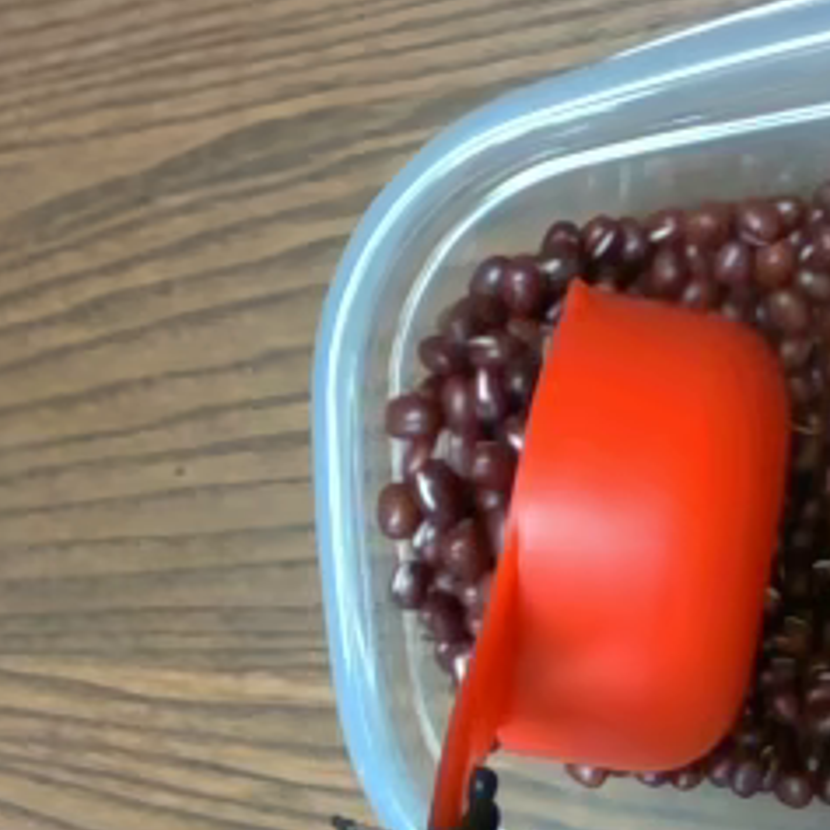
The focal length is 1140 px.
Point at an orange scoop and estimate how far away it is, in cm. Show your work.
Position in the image: (604, 681)
Edge pixels: (583, 762), (699, 315)
Size in the image = sqrt((699 - 583)^2 + (762 - 315)^2) = 462 px
True size ≈ 5.7 cm
Distance from the camera = focal length * true size / size in the image = 1140 * 5.7 / 462 = 14.1 cm
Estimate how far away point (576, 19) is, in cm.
21.0
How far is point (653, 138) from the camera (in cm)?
14.3
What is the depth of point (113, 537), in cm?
26.4
